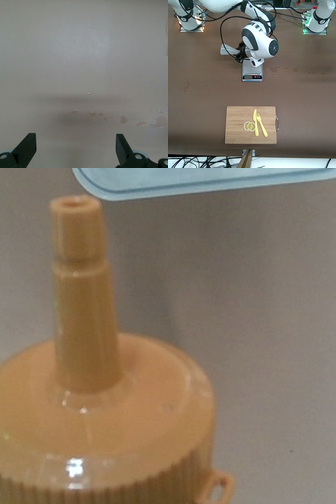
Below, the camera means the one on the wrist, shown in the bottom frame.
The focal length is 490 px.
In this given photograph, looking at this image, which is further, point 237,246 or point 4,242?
point 4,242

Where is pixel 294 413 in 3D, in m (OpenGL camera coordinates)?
(0.103, -0.064, -0.400)

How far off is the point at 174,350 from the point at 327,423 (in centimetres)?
32.1

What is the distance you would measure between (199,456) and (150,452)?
0.037 feet

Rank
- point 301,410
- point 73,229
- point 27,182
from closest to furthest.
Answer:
point 73,229 < point 27,182 < point 301,410

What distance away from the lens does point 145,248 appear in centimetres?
32.7

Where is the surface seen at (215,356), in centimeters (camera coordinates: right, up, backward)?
(3.7, -1.6, -38.0)

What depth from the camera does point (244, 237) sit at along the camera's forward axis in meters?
0.30

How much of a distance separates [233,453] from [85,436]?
0.39m

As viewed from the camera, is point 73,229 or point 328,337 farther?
point 328,337

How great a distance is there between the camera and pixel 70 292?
0.278ft

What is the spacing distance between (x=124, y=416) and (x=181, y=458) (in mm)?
13

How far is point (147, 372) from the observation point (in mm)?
102

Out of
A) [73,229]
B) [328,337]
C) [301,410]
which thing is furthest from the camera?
[301,410]

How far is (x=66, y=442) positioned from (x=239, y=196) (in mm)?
231

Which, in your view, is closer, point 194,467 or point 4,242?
point 194,467

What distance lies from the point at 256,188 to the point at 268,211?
0.051ft

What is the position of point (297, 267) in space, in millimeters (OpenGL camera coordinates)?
(81, 43, -307)

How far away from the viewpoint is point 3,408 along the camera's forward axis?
0.301 feet

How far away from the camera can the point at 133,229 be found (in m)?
0.32

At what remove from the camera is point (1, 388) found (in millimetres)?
96

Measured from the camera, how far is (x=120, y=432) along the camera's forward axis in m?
0.09

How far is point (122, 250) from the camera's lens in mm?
333
